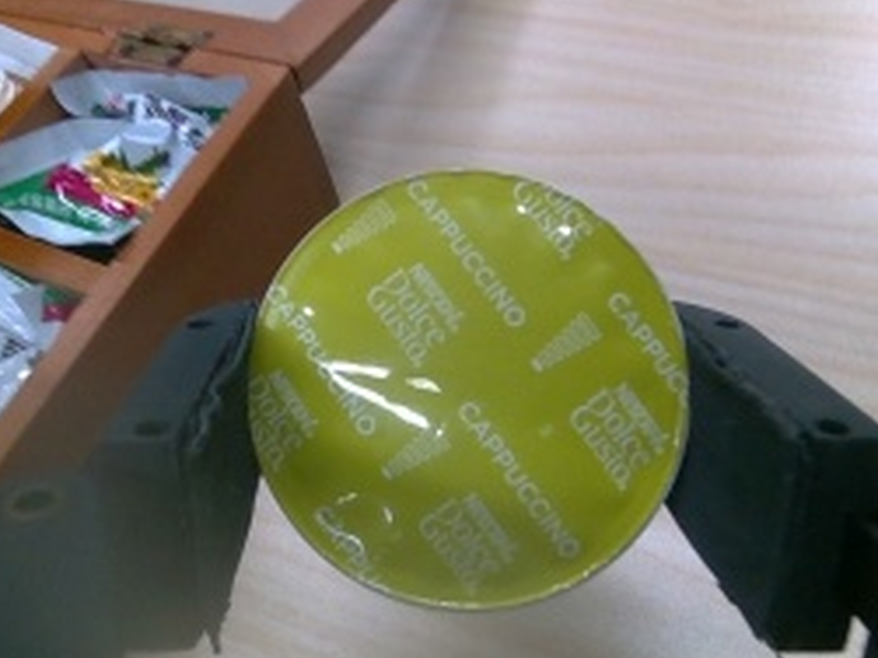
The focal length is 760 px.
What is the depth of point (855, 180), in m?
0.192
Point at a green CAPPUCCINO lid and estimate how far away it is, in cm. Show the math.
Pixel: (466, 358)
Endpoints: (250, 390), (683, 390)
Apparent size = 683 - 250 = 433 px
Physical size ≈ 4.9 cm
Distance = focal length × physical size / apparent size = 760 × 4.9 / 433 = 8.6 cm
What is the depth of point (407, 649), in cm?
15.4
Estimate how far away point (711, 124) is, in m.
0.211
